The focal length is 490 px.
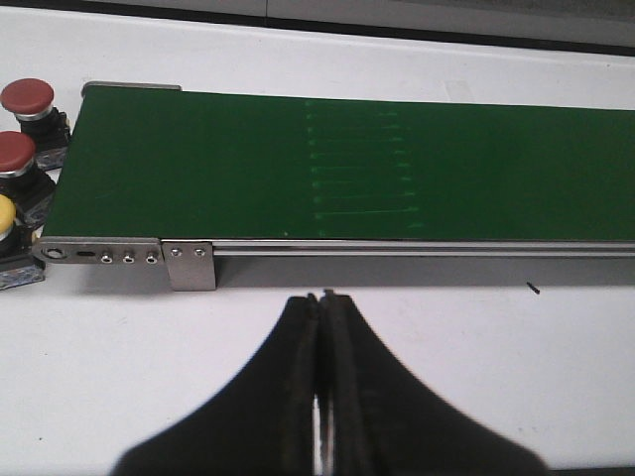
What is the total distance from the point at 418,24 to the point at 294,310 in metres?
0.578

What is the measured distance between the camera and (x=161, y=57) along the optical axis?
0.542m

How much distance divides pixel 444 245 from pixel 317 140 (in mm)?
132

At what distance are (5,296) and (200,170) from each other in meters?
0.172

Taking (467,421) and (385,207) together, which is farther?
(385,207)

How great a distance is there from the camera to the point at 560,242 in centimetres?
36.9

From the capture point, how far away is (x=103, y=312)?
365 mm

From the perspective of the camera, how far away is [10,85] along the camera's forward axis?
1.266ft

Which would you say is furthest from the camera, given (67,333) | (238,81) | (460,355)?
(238,81)

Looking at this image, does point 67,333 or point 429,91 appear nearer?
point 67,333

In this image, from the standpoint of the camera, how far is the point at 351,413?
0.073 meters

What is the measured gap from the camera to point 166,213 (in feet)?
1.117

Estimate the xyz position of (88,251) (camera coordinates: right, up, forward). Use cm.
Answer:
(-15.2, -2.3, 32.4)

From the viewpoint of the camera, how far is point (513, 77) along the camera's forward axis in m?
0.597

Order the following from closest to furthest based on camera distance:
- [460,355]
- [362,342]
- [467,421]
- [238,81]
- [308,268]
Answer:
[467,421]
[362,342]
[460,355]
[308,268]
[238,81]

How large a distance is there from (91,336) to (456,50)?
0.521 metres

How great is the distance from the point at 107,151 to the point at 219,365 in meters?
0.180

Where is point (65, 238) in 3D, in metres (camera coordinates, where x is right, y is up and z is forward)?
(-0.164, -0.015, 0.319)

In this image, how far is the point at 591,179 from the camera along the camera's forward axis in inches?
16.17

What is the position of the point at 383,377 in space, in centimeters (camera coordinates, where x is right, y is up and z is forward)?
(1.1, -2.7, 8.1)

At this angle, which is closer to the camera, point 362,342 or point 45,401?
point 362,342

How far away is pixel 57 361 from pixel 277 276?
16.7 centimetres

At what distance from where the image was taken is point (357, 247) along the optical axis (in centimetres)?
35.0
